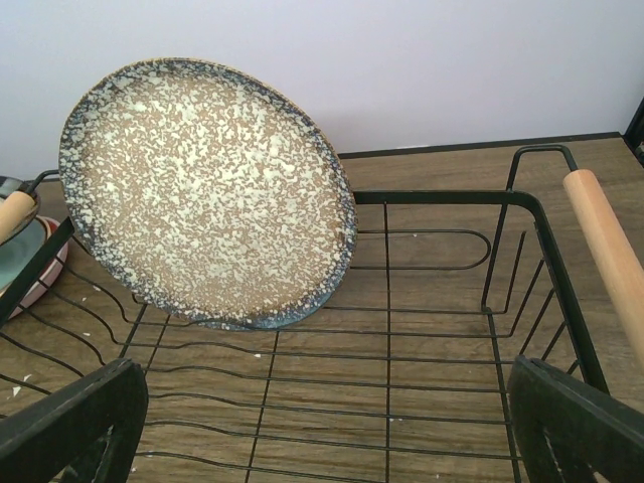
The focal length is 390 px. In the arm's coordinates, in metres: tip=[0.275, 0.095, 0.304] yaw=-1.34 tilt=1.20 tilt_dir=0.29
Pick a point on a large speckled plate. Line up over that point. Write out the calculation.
Large speckled plate: pixel (208, 196)
Where the gripper would land: below the image
Error right in the image ≈ -0.125 m
Error up in the image ≈ 0.230 m
Image right, in the arm's axes = (cos(yaw), sin(yaw)) = (cos(-1.34), sin(-1.34)) = (0.229, -0.973)
Image up, in the arm's axes = (-sin(yaw), cos(yaw)) = (0.973, 0.229)
Move = error right × image right + error up × image up = -0.125 × (0.229, -0.973) + 0.230 × (0.973, 0.229) = (0.195, 0.174) m
Target = tip + move = (0.275, 0.095) + (0.195, 0.174) = (0.470, 0.269) m
Length of the move = √(0.195² + 0.174²) = 0.261 m
Already lined up (within 0.02 m)? 0.261 ≥ 0.02, so no
